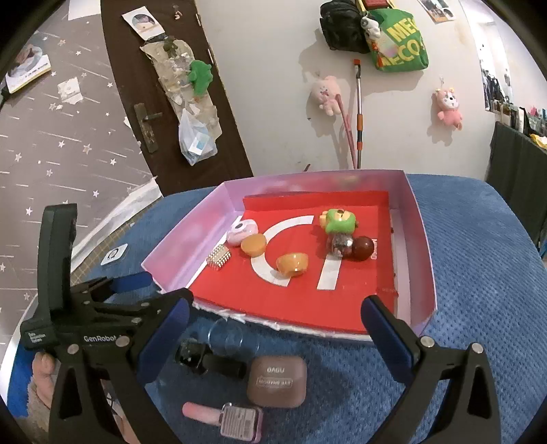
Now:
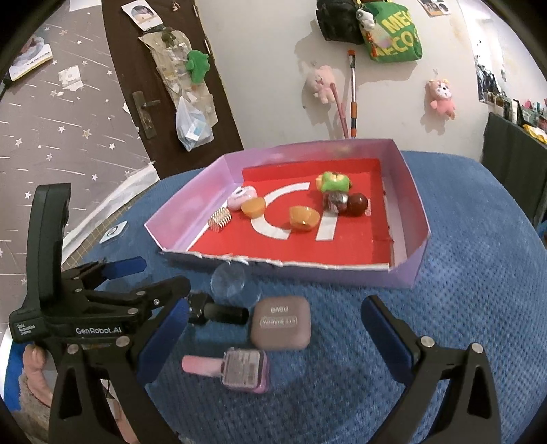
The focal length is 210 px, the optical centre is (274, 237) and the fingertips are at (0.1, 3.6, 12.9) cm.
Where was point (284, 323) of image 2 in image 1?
[280, 384]
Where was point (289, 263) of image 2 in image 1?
[285, 327]
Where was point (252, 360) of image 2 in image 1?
[248, 417]
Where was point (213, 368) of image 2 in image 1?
[212, 417]
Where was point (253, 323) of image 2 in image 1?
[249, 380]
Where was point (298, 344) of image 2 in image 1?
[293, 404]
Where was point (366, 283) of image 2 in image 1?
[365, 344]
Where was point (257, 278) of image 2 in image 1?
[256, 330]
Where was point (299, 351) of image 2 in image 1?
[294, 408]
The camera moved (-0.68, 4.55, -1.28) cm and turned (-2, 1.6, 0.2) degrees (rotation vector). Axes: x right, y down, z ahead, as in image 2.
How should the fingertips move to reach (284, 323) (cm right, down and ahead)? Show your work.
Match in image 1: (280, 384)
Lens distortion: too large to triangulate
Depth by eye ≈ 15.5 cm
Right of the camera ≈ 0.8 cm
Down from the camera ≈ 6.8 cm
Offset = (right, down, depth) − fingertips = (0.8, 6.8, 15.5) − (0.1, 3.6, 12.9) = (0.7, 3.2, 2.6) cm
Between the fingers? no
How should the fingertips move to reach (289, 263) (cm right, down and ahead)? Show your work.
Match in image 1: (285, 327)
Lens distortion: too large to triangulate
Depth by eye ≈ 17.3 cm
Right of the camera = (x − centre x) × depth / focal length = (289 − 274) × 17.3 / 210 = 1.2 cm
Down from the camera = (y − centre y) × depth / focal length = (263 − 237) × 17.3 / 210 = 2.1 cm
Offset = (right, down, depth) − fingertips = (1.2, 2.1, 17.3) − (0.1, 3.6, 12.9) = (1.1, -1.5, 4.4) cm
Between the fingers? no
